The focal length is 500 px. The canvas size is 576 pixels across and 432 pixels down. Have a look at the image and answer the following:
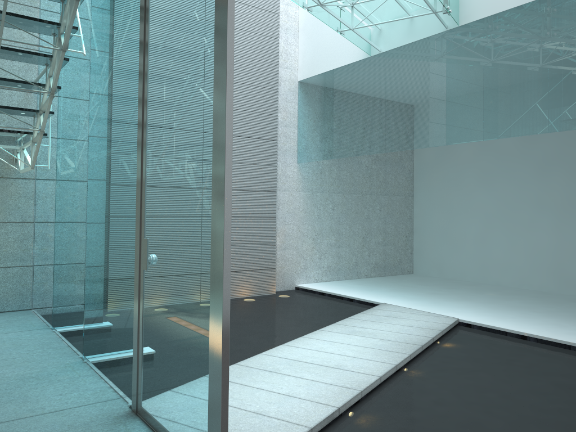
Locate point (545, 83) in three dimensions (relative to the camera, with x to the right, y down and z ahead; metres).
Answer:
(2.01, -0.90, 3.89)

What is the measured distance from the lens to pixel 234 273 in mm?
5702

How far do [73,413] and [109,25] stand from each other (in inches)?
80.2

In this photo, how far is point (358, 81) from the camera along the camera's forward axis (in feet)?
18.4

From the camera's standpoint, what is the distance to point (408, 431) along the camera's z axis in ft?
7.45

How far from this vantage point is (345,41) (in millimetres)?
5782

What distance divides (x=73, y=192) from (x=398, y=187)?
17.2ft

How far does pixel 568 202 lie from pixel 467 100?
246 cm

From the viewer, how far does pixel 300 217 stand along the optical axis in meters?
6.50

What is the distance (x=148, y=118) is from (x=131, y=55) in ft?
1.47

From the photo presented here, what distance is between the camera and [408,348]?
3449mm

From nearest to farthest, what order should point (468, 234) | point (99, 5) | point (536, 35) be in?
point (99, 5) < point (536, 35) < point (468, 234)

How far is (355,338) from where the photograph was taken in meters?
3.70

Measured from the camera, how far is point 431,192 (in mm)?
7549

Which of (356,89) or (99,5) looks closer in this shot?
(99,5)

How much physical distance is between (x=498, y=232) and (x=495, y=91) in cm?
295

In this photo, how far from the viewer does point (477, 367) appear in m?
3.23

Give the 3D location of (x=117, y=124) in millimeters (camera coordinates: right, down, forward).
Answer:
(-910, -395, 2659)

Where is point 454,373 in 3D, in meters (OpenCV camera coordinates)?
(1.04, 1.09, 3.11)

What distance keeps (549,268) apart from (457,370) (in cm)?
362

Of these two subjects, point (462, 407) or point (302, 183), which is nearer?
point (462, 407)

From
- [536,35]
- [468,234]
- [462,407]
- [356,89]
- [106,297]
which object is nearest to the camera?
[462,407]

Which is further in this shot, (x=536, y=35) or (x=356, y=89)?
(x=356, y=89)
